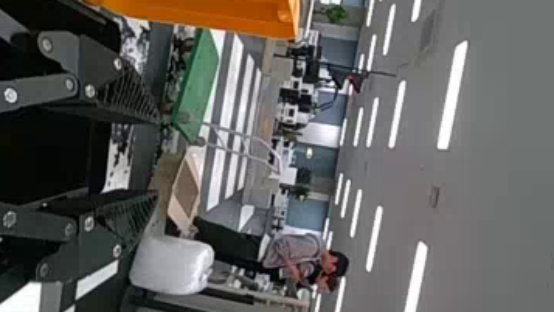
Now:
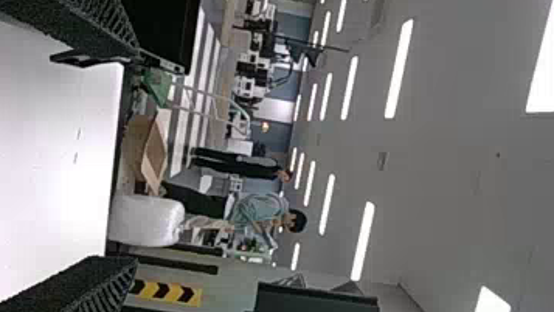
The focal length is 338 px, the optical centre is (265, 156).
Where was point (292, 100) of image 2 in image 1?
[338, 124]
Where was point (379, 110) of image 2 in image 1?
[430, 140]
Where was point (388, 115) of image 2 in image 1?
[442, 146]
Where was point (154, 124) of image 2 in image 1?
[183, 164]
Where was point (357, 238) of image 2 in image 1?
[408, 282]
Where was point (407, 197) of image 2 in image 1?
[466, 243]
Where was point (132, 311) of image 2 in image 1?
out of view
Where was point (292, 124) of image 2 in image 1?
[338, 149]
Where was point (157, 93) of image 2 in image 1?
[186, 131]
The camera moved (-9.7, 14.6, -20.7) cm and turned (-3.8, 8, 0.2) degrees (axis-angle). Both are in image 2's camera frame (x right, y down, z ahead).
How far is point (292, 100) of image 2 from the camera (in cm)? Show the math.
In image 1: (338, 124)
Lens distortion: small
Without the rotation = (338, 124) rotated by (3.8, -8, -0.2) degrees = (290, 102)
Disparity in x = 290 - 292 = -2 px, too small to triangulate
Depth ~ 1170.6 cm
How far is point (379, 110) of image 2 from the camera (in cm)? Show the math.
In image 1: (430, 140)
Lens distortion: small
Without the rotation = (430, 140) rotated by (3.8, -8, -0.2) degrees = (376, 118)
Disparity in y = 118 - 110 = 8 px, too small to triangulate
Depth ~ 492.7 cm
